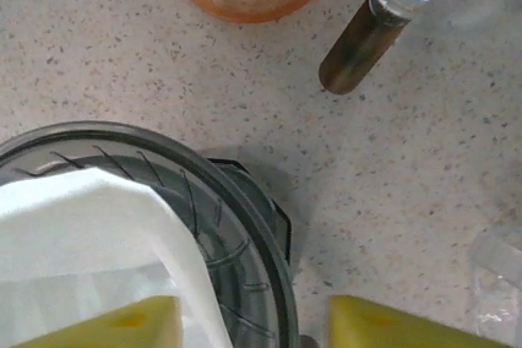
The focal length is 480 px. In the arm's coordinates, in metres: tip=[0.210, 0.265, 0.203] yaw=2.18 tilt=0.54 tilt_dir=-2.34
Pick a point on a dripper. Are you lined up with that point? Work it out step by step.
Dripper: pixel (244, 211)
Where the gripper would land: (263, 289)
Gap right in the image ~ -0.005 m
Gap up in the image ~ 0.019 m
Image right, in the arm's axes = (cos(yaw), sin(yaw)) = (cos(2.18), sin(2.18)) = (-0.572, 0.820)
Image up, in the arm's axes = (-sin(yaw), cos(yaw)) = (-0.820, -0.572)
Move = gap right * image right + gap up * image up = -0.005 * (-0.572, 0.820) + 0.019 * (-0.820, -0.572) = (-0.013, -0.015) m
Goal = tip + move = (0.210, 0.265) + (-0.013, -0.015) = (0.197, 0.250) m
Length of the move = sqrt((-0.013)**2 + (-0.015)**2) = 0.01985 m
Lined up (within 0.02 m)? 0.01985 < 0.02, so yes
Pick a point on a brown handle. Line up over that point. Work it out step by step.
Brown handle: pixel (360, 50)
Where the gripper would land: (263, 289)
Gap right in the image ~ 0.035 m
Gap up in the image ~ 0.084 m
Image right, in the arm's axes = (cos(yaw), sin(yaw)) = (cos(2.18), sin(2.18)) = (-0.572, 0.820)
Image up, in the arm's axes = (-sin(yaw), cos(yaw)) = (-0.820, -0.572)
Move = gap right * image right + gap up * image up = 0.035 * (-0.572, 0.820) + 0.084 * (-0.820, -0.572) = (-0.089, -0.019) m
Goal = tip + move = (0.210, 0.265) + (-0.089, -0.019) = (0.121, 0.246) m
Length of the move = sqrt((-0.089)**2 + (-0.019)**2) = 0.091 m
Lined up before moving (within 0.02 m)? 0.091 >= 0.02, so no
